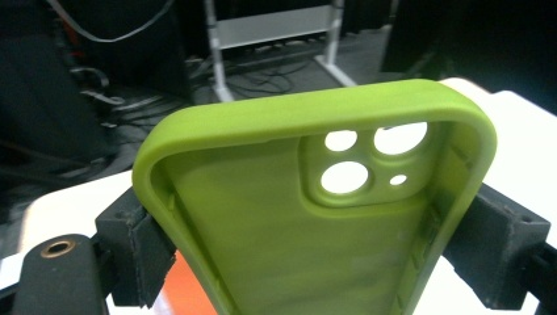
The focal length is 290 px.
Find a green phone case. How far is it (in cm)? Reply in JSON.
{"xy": [283, 230], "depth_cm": 8.6}
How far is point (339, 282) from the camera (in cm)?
10.8
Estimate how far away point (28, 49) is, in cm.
91.0
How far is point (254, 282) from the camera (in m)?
0.10
